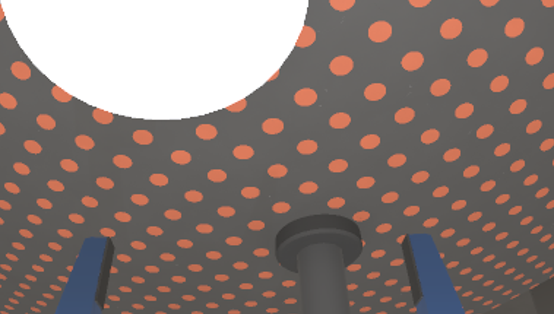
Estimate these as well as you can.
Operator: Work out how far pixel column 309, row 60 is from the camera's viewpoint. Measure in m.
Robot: 0.305 m
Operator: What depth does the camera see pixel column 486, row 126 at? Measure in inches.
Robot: 14.2 in
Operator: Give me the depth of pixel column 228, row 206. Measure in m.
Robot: 0.420 m
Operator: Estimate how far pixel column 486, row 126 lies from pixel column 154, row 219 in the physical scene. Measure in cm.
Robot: 32.2 cm
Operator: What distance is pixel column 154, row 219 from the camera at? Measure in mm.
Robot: 431 mm
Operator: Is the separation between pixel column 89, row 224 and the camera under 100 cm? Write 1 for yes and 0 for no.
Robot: 1
